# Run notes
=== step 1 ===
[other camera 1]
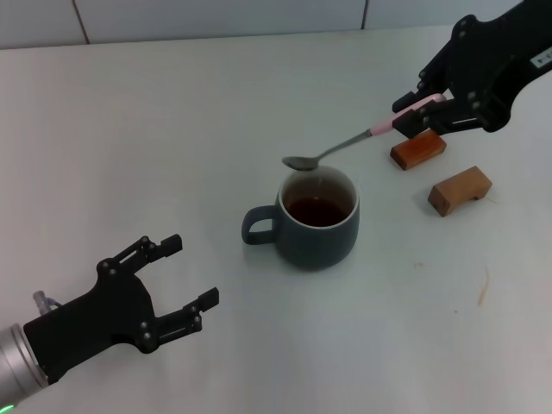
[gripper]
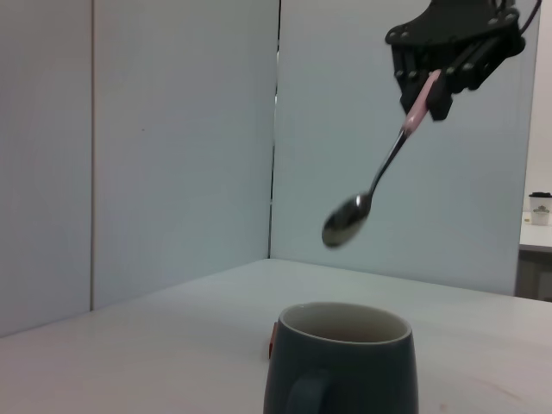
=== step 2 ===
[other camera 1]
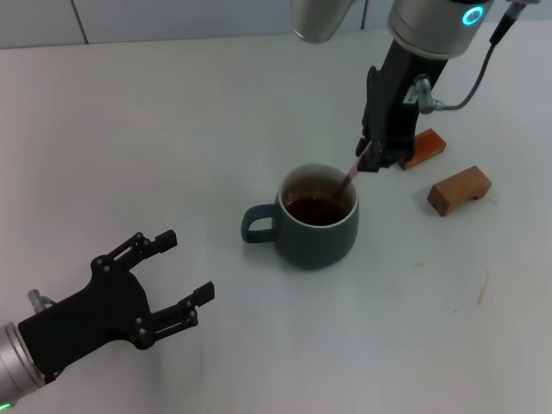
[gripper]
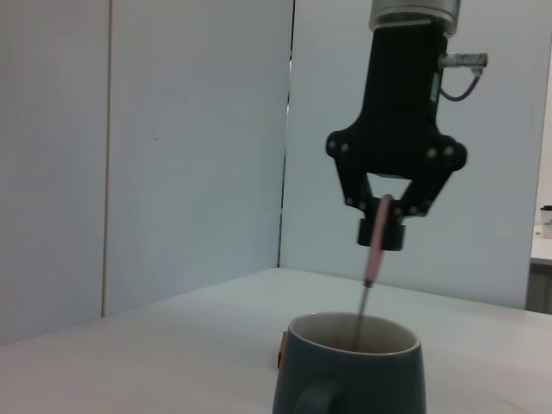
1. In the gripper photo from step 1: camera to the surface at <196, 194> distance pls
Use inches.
29 inches
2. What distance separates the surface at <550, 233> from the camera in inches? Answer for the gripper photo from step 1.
60 inches
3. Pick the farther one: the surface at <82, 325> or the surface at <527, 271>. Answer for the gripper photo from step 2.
the surface at <527, 271>
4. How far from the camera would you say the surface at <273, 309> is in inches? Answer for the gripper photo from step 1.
25 inches
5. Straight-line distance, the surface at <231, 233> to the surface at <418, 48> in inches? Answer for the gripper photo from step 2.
20 inches
